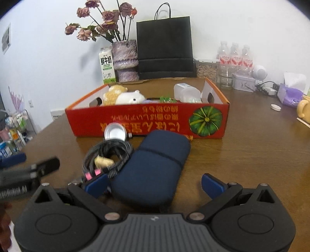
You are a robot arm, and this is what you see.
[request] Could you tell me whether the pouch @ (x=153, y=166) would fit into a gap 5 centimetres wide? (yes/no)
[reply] No
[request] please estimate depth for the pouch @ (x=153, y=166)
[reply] 16.9 centimetres
